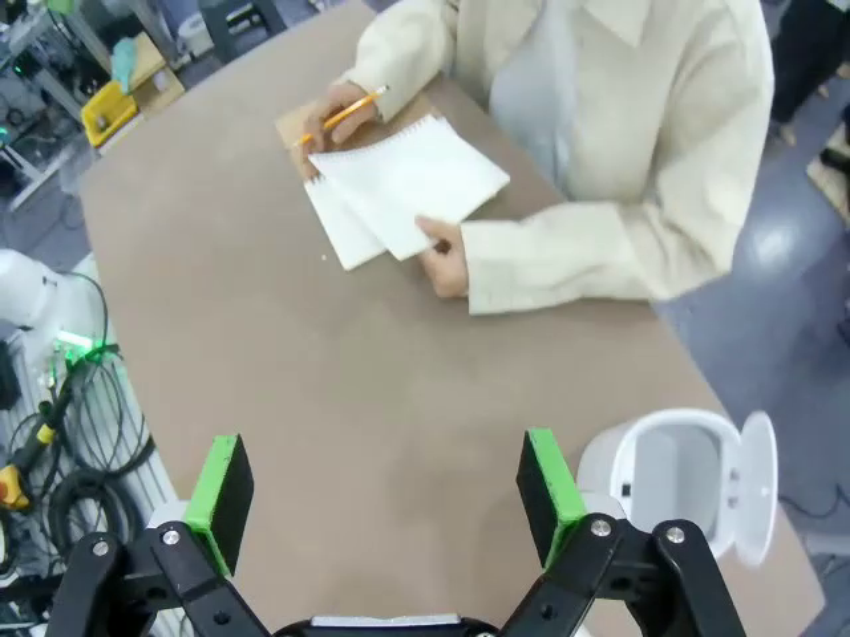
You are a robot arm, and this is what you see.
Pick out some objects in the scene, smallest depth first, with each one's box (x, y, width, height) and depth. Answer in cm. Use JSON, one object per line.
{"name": "white trash bin", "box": [576, 409, 202, 159], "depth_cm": 42.2}
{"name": "brown clipboard", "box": [275, 94, 165, 86], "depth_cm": 63.7}
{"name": "yellow plastic bin", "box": [81, 81, 57, 66], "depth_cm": 159.2}
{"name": "white trash bin", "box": [178, 12, 36, 45], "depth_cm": 180.2}

